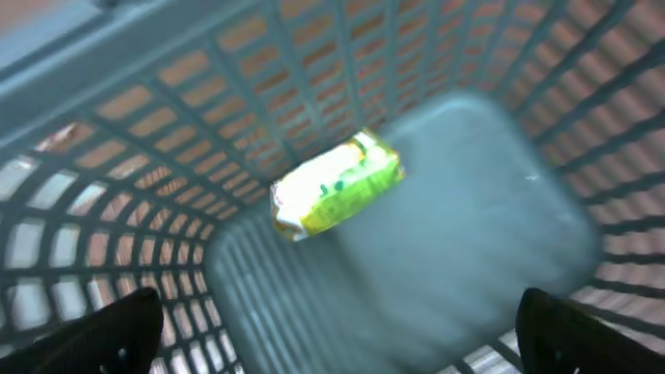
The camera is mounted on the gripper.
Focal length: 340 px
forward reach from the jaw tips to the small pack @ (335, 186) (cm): 20.6
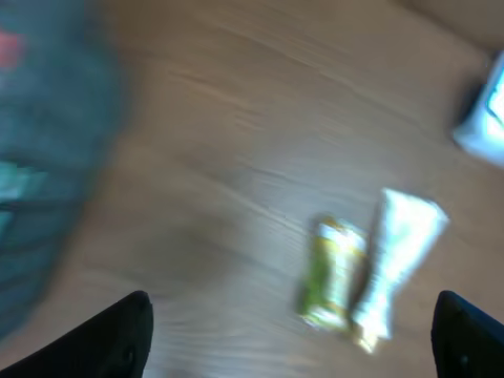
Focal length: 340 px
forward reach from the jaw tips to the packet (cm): 26.8
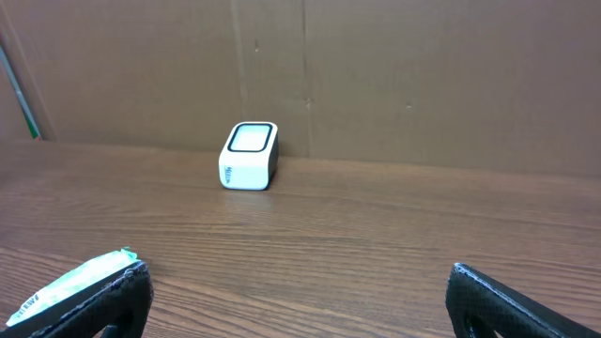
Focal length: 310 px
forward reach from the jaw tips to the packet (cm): 15.0
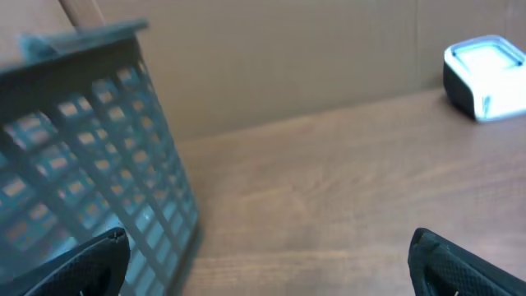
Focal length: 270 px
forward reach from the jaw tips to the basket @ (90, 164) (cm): 10.3
